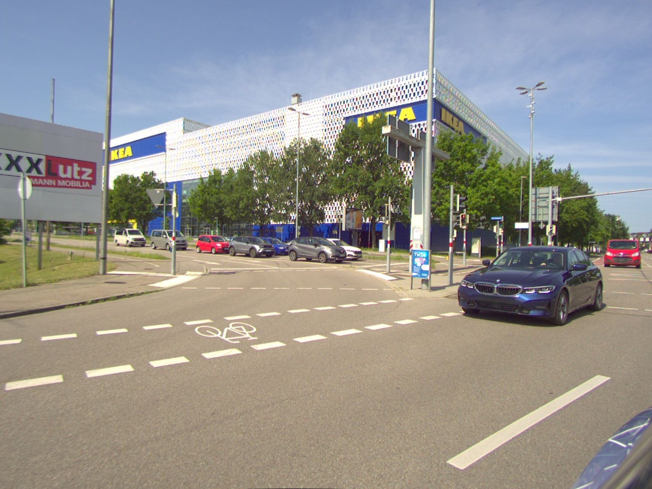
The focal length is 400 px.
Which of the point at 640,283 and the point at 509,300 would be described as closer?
the point at 509,300

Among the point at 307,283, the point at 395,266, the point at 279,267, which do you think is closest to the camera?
the point at 307,283

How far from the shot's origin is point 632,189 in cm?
3217

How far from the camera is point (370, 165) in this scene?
5724 centimetres

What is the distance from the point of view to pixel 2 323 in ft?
21.6

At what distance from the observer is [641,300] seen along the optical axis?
36.8 feet

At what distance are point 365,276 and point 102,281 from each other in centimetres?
977

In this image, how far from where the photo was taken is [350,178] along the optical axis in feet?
191

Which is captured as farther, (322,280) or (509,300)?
(322,280)

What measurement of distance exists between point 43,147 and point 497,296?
18.7 m

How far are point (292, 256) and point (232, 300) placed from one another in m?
16.9

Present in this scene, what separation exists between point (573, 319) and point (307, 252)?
61.0 ft

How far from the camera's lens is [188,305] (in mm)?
8841

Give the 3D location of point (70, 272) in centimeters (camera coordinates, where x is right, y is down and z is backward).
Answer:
(-917, 98, -1389)

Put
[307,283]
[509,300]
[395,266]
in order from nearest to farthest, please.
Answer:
[509,300], [307,283], [395,266]

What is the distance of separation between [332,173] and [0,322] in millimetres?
60111

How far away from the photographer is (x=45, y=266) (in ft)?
58.7

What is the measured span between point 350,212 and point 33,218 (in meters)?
38.8

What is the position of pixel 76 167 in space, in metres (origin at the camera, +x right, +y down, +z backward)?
(-11.52, -3.41, -17.88)

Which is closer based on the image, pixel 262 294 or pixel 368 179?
pixel 262 294

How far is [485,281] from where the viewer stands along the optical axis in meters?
8.07

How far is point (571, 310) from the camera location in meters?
7.80

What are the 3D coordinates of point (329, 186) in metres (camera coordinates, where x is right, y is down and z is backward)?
(0.55, -8.50, -61.21)
